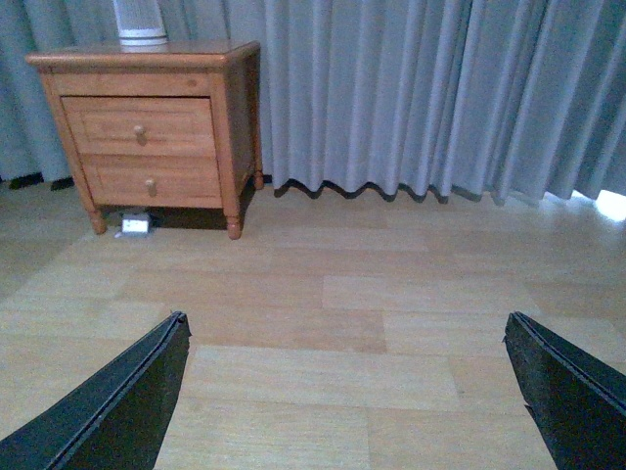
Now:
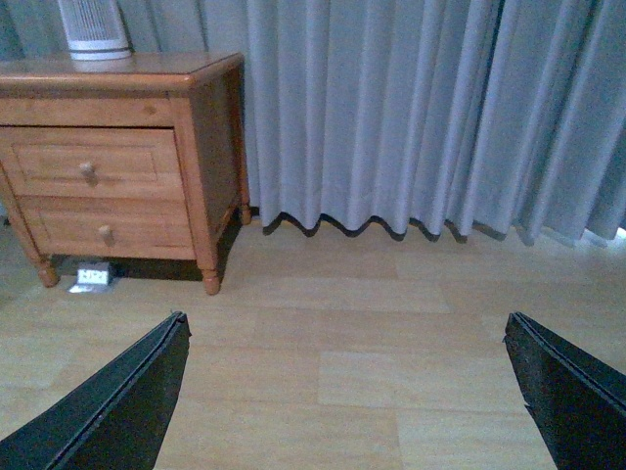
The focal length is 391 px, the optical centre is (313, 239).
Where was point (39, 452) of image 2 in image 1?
on the gripper
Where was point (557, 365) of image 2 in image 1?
on the gripper
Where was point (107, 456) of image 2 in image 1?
on the gripper
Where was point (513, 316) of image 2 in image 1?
on the gripper
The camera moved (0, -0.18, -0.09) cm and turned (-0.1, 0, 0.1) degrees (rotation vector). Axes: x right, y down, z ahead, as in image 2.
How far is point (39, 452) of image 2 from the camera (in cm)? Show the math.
Match in image 1: it moves with the camera, so can't triangulate
Estimated depth: about 5.8 cm
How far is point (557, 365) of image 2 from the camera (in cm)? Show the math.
Match in image 1: it moves with the camera, so can't triangulate
Estimated depth: about 8.1 cm
